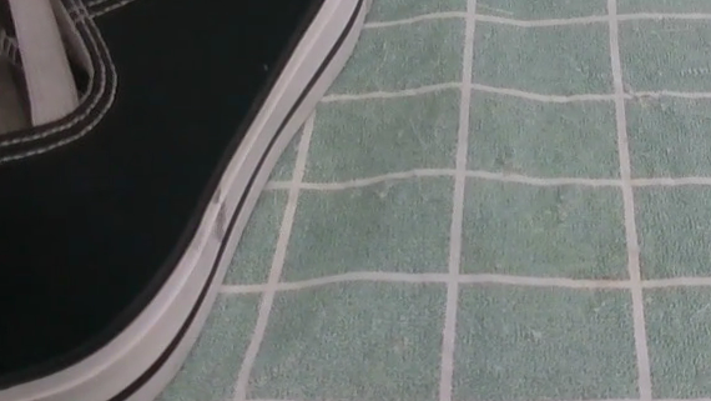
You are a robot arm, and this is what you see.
Q1. How far back from the lens is the spot at [599, 123]? (in centimetres)
A1. 35cm

Q2. In the actual world, the spot at [614, 161] is how far from the spot at [694, 381]? (in centimetres)
A2. 9cm

Q3. Depth reading at the spot at [561, 75]? (in centimetres)
A3. 37cm

